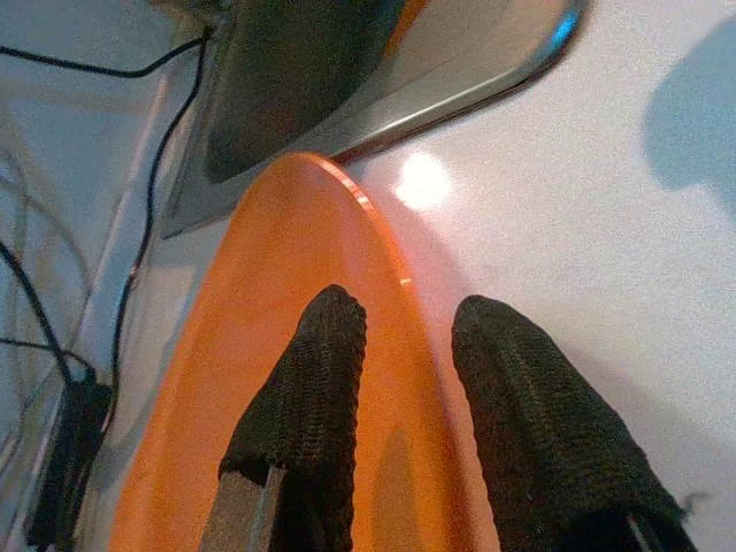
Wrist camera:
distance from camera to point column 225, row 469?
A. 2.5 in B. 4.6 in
A
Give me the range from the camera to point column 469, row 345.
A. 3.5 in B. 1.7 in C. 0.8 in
A
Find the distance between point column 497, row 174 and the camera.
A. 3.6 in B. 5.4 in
B
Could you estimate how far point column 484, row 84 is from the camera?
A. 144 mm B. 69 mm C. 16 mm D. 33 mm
A
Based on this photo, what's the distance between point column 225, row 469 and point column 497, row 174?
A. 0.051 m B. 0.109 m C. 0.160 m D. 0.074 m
B
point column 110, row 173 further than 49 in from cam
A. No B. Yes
A
